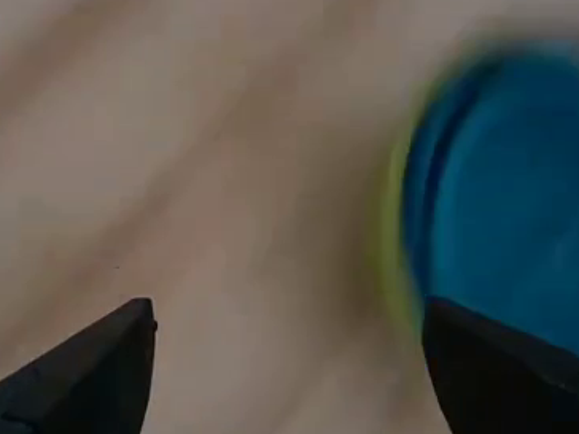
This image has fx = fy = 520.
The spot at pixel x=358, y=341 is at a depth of 12 inches.
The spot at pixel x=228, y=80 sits 11 inches from the camera.
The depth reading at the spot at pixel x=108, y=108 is 10 inches.
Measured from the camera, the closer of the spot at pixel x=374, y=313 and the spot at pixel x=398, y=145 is the spot at pixel x=398, y=145.
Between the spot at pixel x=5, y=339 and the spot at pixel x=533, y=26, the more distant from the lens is the spot at pixel x=533, y=26.
